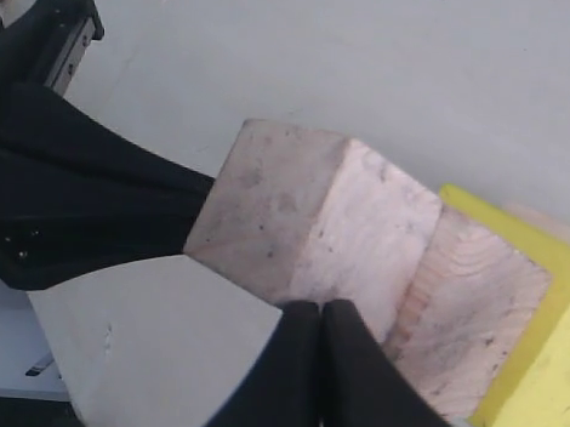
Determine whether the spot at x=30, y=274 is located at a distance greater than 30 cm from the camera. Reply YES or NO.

NO

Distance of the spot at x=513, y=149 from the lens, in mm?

351 mm

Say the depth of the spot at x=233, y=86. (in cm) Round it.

60 cm

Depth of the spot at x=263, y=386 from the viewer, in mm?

85 mm

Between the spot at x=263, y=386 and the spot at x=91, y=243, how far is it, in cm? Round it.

11 cm

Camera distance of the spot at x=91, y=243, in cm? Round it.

18 cm

